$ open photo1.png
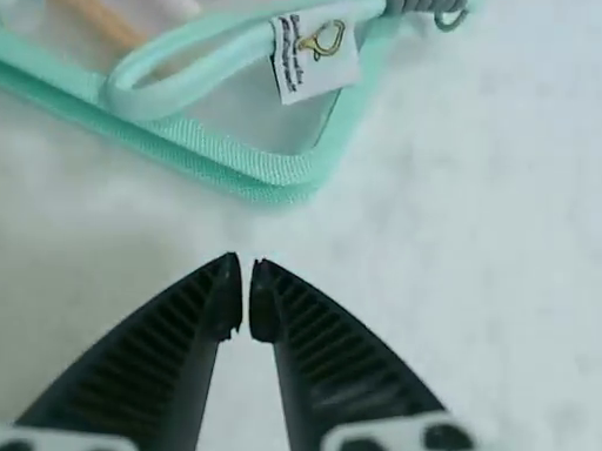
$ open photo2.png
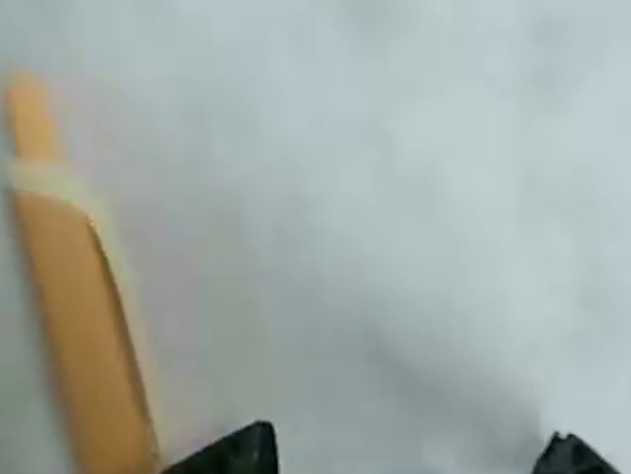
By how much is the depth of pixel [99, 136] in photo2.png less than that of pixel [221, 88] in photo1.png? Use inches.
3.1 inches.
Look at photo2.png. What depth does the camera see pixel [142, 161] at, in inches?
4.8 inches.
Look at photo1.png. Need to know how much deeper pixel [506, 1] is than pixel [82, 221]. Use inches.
2.9 inches.
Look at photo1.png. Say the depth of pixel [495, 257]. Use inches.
7.6 inches.
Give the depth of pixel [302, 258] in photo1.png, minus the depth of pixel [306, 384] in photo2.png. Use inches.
2.0 inches.
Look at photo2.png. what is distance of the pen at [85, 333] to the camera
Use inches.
5.1 inches.
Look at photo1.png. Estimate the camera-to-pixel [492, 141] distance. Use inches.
8.4 inches.
